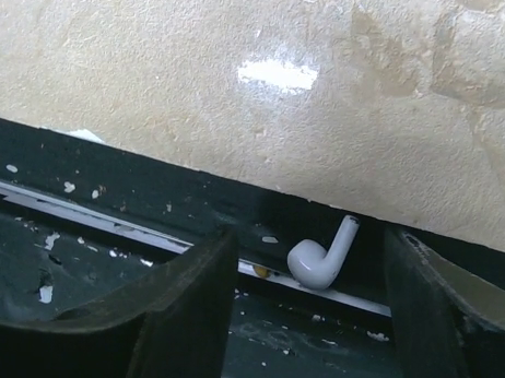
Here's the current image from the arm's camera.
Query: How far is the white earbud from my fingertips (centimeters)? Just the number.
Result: 1.1
